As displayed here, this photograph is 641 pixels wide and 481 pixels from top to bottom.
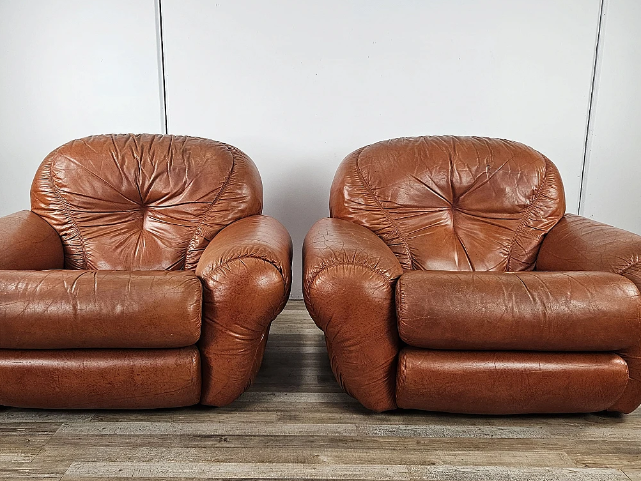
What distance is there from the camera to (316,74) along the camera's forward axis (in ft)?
9.79

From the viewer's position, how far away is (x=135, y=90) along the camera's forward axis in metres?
2.95

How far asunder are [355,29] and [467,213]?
1232 mm

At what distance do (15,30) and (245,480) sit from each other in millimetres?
2692

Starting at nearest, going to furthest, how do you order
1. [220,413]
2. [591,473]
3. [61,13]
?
[591,473], [220,413], [61,13]

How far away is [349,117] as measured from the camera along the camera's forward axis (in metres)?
3.04

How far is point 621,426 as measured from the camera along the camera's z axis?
1.87m

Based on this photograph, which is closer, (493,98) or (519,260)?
(519,260)

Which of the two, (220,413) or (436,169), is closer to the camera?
(220,413)

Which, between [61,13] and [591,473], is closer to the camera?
[591,473]

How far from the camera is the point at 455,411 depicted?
1.83 meters

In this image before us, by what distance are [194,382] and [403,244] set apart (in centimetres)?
105

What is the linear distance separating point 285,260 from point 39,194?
1239mm

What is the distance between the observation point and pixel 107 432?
1.73 m

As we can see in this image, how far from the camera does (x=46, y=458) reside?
5.16ft

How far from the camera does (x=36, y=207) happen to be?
7.58 ft

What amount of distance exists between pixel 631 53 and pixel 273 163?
79.8 inches

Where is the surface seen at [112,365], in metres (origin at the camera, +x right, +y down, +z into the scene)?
(-0.67, 0.40, 1.71)

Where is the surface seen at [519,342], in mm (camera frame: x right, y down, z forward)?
(616, 318, 1713)

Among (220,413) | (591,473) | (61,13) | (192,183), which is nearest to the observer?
(591,473)

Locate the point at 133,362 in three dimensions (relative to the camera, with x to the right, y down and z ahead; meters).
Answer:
(-0.61, 0.40, 1.72)

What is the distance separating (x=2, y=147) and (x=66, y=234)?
1.12m

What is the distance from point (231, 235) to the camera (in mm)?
2007
